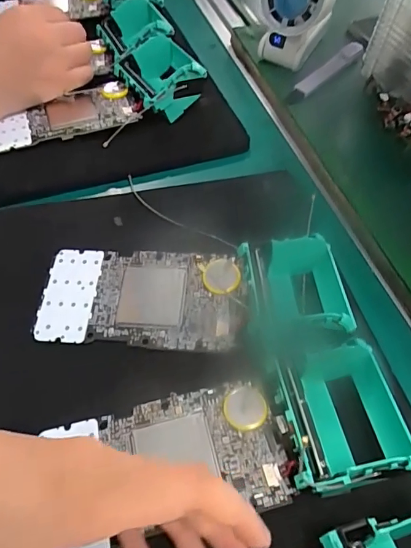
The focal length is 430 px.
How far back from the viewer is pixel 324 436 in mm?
254

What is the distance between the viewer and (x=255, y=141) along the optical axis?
1.328 feet

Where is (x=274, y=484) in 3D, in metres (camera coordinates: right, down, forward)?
(0.035, 0.107, 0.223)

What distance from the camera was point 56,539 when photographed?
5.23 inches

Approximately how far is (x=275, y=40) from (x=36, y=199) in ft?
0.921

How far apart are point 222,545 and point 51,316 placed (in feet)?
0.541

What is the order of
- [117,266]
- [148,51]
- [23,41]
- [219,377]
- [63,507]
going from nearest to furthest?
1. [63,507]
2. [219,377]
3. [117,266]
4. [23,41]
5. [148,51]

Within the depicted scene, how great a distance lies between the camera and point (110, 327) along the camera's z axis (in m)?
0.270

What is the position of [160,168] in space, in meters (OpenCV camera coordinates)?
(-0.040, -0.092, 0.374)

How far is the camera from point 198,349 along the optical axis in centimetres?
26.1

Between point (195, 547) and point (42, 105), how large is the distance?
365mm

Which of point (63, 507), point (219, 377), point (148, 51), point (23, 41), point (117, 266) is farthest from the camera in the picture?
point (148, 51)

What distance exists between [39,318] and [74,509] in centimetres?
16.4

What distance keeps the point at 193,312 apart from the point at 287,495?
0.112 m

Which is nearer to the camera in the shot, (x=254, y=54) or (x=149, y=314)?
(x=149, y=314)

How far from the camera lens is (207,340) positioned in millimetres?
261

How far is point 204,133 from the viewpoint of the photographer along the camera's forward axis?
391 millimetres

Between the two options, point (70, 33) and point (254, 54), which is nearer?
point (70, 33)

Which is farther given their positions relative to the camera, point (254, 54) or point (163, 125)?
point (254, 54)

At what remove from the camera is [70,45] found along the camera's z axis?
1.250 feet

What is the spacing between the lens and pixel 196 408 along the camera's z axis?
247 millimetres

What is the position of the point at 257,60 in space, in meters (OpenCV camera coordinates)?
(0.055, -0.227, 0.453)

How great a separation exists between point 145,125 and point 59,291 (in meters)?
0.186
